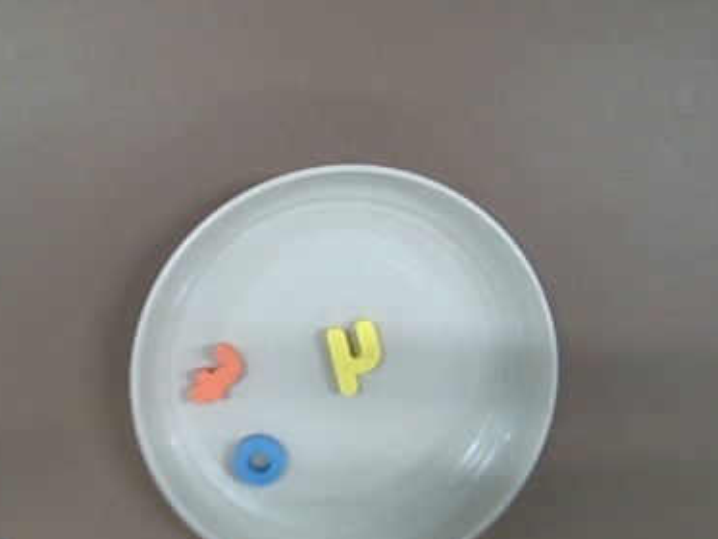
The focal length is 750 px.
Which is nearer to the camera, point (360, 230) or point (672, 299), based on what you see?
point (360, 230)

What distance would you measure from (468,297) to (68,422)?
0.664 feet

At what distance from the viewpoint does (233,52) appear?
34.4cm

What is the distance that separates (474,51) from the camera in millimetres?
363

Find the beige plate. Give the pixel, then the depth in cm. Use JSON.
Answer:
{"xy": [509, 291], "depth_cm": 35.9}

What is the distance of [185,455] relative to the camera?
1.138 ft

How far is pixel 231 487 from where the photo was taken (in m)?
0.356

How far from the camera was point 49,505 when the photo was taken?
35.0 cm

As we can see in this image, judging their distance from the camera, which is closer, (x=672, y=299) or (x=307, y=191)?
(x=307, y=191)

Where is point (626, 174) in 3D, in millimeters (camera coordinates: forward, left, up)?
(381, -130, 47)

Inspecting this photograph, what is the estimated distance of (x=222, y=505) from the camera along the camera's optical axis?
353 mm

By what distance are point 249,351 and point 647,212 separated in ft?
0.684

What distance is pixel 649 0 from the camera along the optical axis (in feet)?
1.228

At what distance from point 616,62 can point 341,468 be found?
0.782 feet

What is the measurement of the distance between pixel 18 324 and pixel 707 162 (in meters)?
0.346

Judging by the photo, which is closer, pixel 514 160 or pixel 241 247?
pixel 241 247

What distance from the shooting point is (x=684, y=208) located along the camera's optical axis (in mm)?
388

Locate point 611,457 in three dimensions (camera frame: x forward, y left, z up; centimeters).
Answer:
(39.6, -12.9, -9.7)
